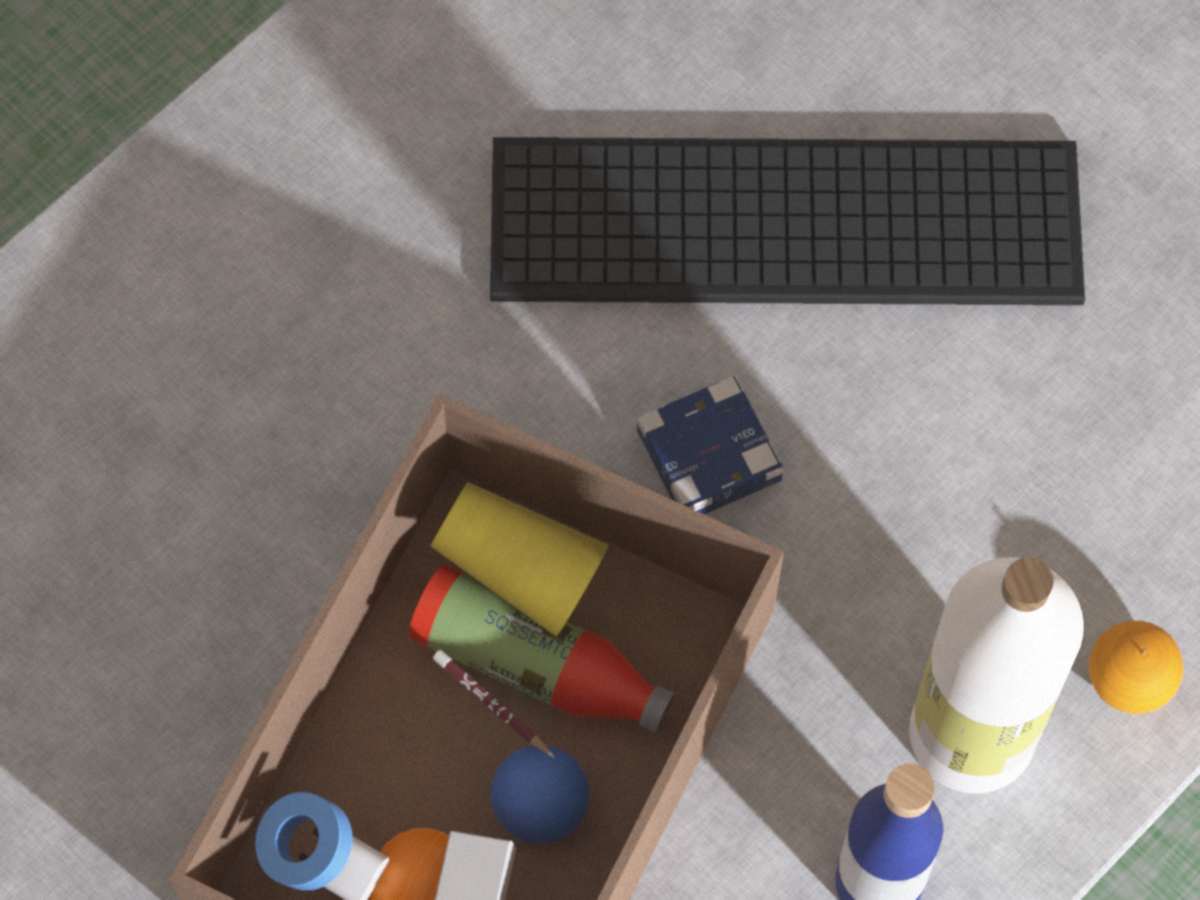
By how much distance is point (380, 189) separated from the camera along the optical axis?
2.457 metres

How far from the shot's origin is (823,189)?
244.0 centimetres

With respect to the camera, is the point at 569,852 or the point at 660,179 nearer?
the point at 569,852

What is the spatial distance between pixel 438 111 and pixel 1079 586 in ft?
1.951

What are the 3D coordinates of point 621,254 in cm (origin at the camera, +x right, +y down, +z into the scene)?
(1.6, -14.3, 242.0)

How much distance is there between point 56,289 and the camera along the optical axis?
7.956 ft

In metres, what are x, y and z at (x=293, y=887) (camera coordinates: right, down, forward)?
(-0.200, 0.286, 2.166)

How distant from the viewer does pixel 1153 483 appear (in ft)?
7.785

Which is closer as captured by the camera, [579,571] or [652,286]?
[579,571]

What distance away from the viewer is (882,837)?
2.101 m

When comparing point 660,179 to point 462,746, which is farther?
point 660,179

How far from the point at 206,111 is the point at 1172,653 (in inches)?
32.25

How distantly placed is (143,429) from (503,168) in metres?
0.328

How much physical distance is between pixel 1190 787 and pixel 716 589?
0.775 metres

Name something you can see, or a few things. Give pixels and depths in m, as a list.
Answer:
- cup (520, 554): 2.220 m
- bottle (994, 673): 2.065 m

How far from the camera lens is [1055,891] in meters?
2.260

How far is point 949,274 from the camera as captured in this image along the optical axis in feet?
7.924

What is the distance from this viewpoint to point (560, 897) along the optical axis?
2.254 metres
